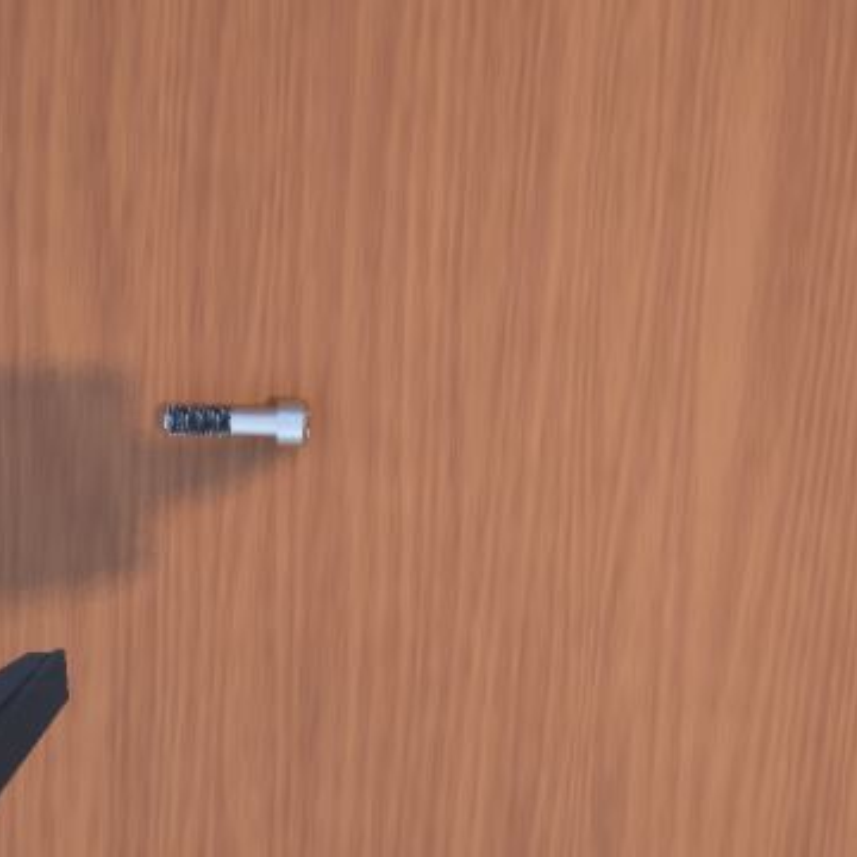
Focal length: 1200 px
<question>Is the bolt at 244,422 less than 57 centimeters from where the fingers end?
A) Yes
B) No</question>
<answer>A</answer>
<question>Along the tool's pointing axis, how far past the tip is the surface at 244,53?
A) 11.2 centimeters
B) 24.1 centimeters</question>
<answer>B</answer>
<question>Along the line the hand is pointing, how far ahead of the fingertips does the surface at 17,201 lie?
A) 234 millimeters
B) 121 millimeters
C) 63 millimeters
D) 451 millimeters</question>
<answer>A</answer>
